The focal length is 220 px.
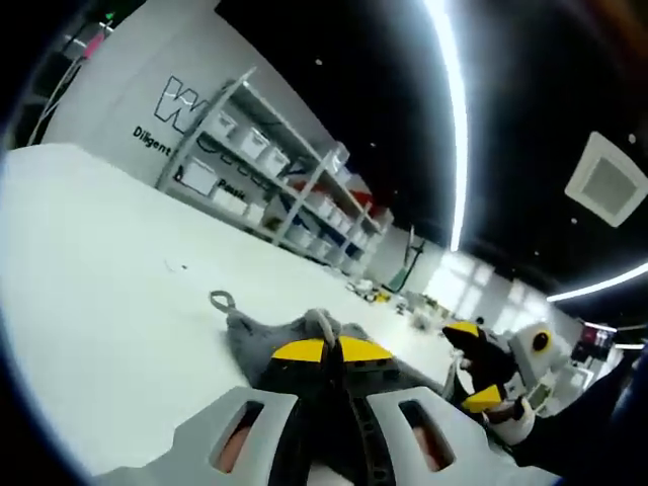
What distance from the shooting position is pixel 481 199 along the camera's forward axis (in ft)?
9.783

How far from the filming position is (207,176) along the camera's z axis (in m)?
1.865

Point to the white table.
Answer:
[101, 273]

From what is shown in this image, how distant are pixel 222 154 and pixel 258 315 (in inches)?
98.81

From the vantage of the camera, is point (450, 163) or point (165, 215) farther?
point (450, 163)

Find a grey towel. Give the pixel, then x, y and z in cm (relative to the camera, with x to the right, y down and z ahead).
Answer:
[253,339], at (-7.9, 10.3, 20.2)

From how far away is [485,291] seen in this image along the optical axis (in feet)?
14.644

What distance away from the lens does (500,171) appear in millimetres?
2109

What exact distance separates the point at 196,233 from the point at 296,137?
2075 mm

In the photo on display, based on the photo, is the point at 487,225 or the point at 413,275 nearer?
the point at 487,225

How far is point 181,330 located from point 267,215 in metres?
3.077

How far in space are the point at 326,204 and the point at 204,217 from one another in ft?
8.179

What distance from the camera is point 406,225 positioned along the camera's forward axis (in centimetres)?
581.2

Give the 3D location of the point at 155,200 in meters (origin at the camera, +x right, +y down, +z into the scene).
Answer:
(-0.514, -0.125, 0.480)

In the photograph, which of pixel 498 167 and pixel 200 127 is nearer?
pixel 200 127

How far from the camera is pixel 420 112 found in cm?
205.1

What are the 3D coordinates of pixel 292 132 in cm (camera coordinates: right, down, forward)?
(-39.0, -121.2, 211.5)

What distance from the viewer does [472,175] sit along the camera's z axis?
262.8 centimetres

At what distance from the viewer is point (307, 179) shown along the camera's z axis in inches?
130.85
